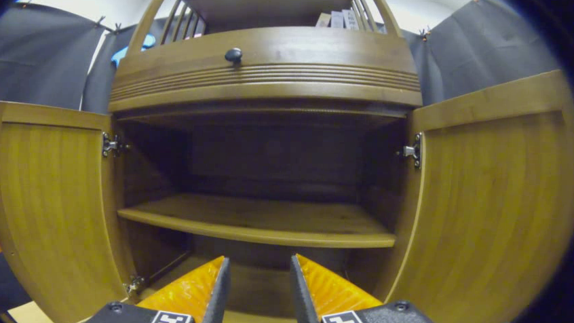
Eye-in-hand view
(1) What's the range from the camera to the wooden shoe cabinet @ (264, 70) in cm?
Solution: 28.6
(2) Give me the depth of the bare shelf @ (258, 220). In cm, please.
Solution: 38.6
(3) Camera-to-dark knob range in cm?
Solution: 27.3
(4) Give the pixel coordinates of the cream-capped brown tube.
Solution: No cream-capped brown tube in view
